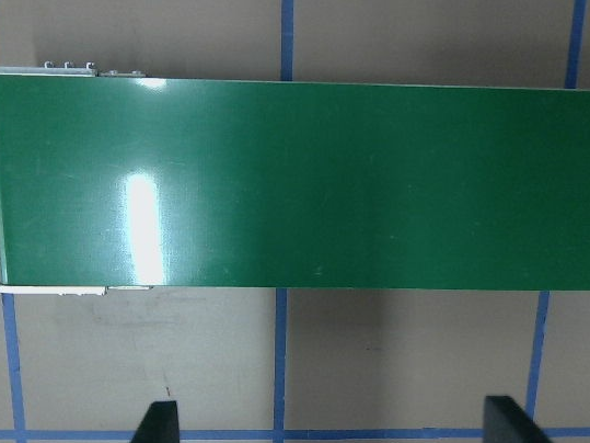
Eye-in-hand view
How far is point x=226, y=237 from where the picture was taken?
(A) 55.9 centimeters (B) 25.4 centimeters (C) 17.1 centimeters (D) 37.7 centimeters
(D)
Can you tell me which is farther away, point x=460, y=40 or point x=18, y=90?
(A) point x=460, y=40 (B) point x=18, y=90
(A)
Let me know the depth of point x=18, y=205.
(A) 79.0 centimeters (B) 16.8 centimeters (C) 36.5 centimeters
(C)
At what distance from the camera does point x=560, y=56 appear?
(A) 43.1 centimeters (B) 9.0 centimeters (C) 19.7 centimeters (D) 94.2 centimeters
(A)
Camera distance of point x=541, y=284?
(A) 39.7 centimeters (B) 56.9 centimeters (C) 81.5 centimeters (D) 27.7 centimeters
(A)
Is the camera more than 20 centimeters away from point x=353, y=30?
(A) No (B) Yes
(B)
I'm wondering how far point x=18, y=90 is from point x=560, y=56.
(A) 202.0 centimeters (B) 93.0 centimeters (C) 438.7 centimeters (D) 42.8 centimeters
(D)
